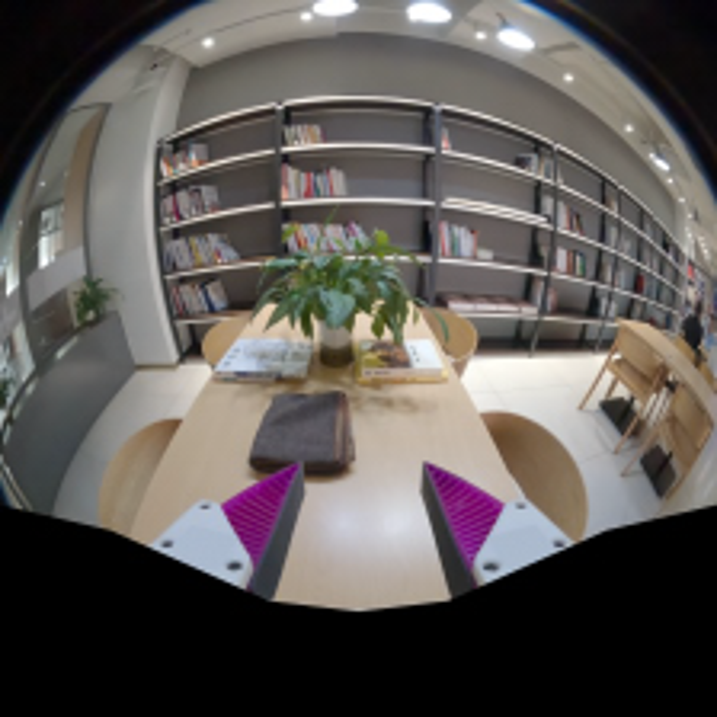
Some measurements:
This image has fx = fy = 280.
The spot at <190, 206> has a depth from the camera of 163 centimeters.
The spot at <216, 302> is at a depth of 206 centimeters.
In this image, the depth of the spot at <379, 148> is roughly 150 centimeters.
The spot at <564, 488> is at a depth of 42 centimeters.
